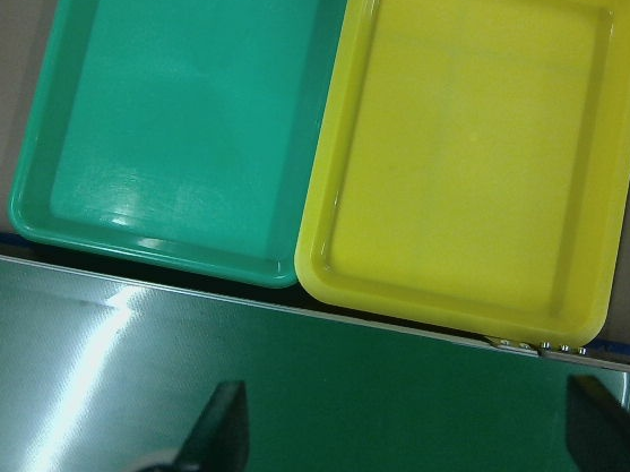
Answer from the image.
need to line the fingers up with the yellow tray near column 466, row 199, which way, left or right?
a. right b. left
a. right
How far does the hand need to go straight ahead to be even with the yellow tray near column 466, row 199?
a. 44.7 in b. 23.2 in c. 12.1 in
c. 12.1 in
